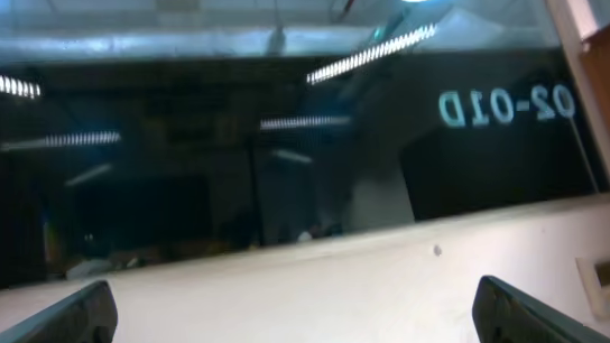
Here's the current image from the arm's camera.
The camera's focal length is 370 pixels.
Question: The surface at x=224, y=79 — depth? [centimetres] A rough figure will do. Don't use digits.
Answer: Seventy-five centimetres

Question: Give me the depth of the surface at x=335, y=101. [centimetres] A rough figure will do. Don't use digits.
Answer: Eighty-one centimetres

Question: In this picture, how far from the camera is the surface at x=587, y=200? [centimetres] A rough figure will do. Don't use digits.
Answer: Ninety-one centimetres

Question: How far away does the surface at x=414, y=153 sit from the point where this was shot? [centimetres] A rough figure will do. Don't use digits.
Answer: Eighty-two centimetres

Question: How far into the scene is the surface at x=398, y=123, counting from the camera? [centimetres] A rough figure will do. Don't use digits.
Answer: Eighty-three centimetres

